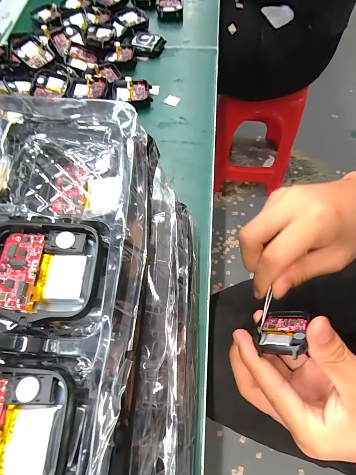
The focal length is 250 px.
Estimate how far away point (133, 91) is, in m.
0.287
